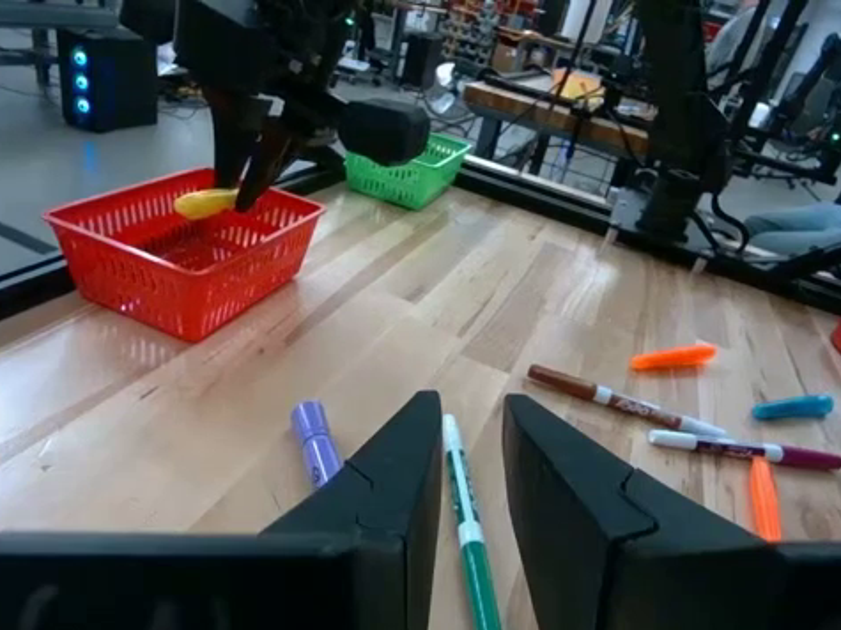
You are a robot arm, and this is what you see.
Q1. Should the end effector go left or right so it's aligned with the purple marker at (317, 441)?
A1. left

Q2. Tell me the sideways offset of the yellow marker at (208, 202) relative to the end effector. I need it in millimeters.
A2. left: 155 mm

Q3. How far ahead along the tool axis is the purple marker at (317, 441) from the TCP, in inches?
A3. roughly 5.9 in

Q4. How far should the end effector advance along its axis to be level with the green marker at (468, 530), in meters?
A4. roughly 0.118 m

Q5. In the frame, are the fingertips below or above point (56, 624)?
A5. above

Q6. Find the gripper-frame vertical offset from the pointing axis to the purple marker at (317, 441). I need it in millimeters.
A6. down: 95 mm

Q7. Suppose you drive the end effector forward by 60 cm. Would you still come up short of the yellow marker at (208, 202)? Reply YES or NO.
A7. NO

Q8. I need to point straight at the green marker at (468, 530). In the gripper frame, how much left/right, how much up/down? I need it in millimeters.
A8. right: 7 mm and down: 123 mm

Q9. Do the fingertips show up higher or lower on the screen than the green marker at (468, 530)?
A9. higher

